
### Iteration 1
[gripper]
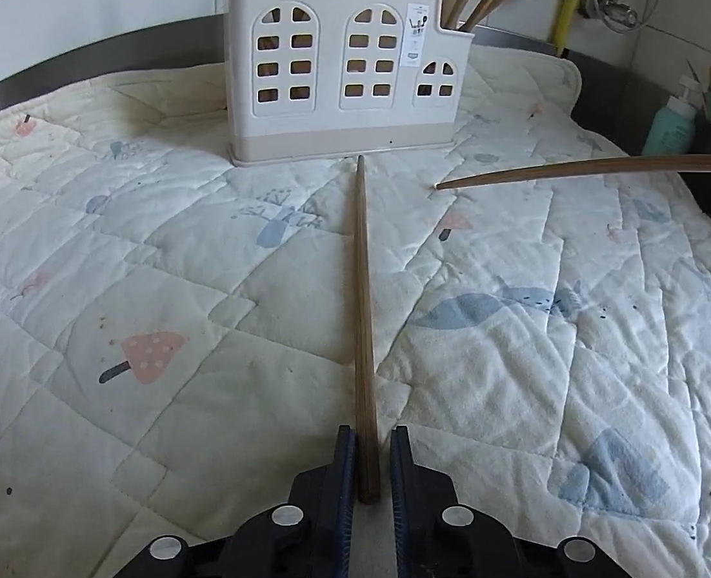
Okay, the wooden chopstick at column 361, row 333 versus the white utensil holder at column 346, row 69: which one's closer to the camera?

The wooden chopstick

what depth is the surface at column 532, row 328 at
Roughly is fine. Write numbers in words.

One hundred sixty-eight millimetres


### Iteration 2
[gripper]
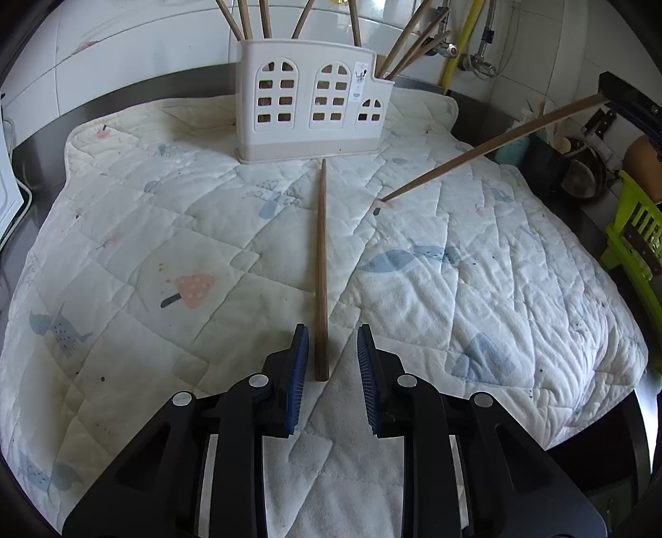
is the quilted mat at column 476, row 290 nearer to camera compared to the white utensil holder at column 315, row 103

Yes

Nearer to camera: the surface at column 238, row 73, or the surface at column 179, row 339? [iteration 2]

The surface at column 179, row 339

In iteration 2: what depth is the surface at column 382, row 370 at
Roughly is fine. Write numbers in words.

Eighty-five millimetres

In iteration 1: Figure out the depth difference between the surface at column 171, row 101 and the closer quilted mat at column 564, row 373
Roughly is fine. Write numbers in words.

One hundred ninety-three millimetres

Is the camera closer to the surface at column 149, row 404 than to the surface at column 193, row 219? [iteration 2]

Yes

